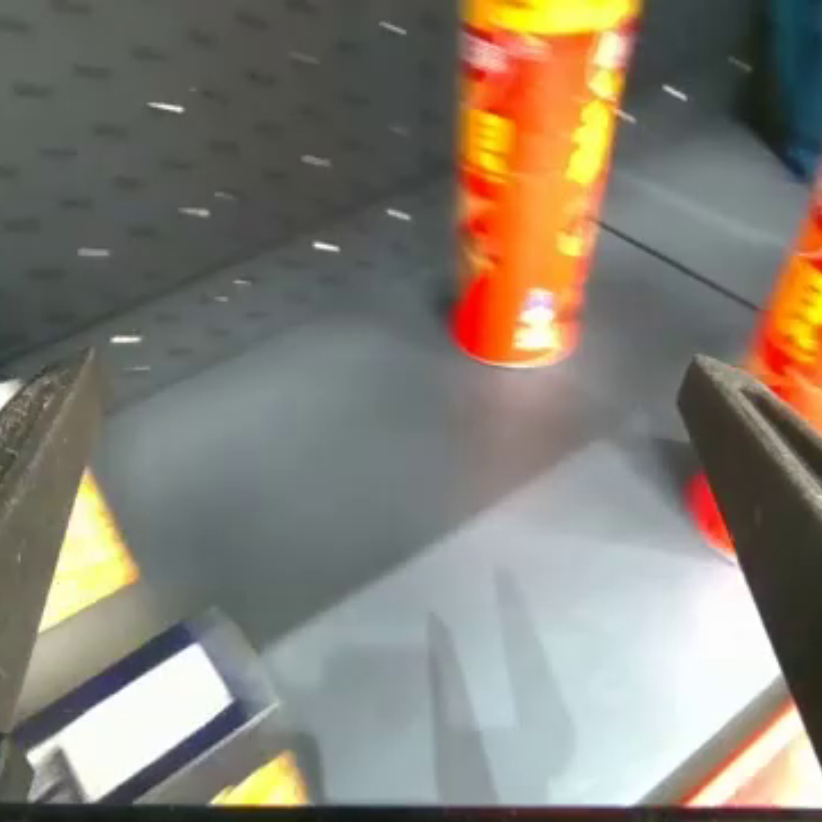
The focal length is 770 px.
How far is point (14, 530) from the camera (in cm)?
9.1
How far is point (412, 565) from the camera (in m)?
0.32
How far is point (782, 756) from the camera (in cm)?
26.0
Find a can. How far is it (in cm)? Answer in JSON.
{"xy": [544, 46], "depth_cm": 28.2}
